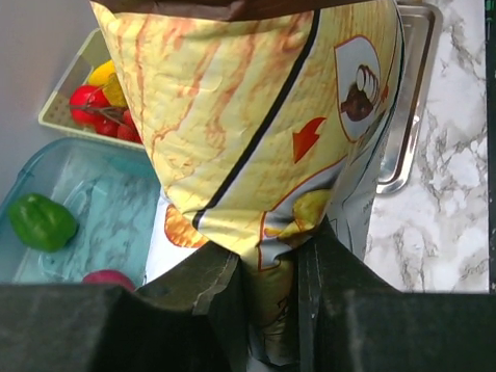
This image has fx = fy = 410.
Set the gripper width for the green pepper @ 42,222: how wide is it?

0.096 meters

What's the camera's distance to the green pepper @ 42,222?

0.603 meters

Could you estimate how far the white basket @ 93,54 is from the camera?

0.748 meters

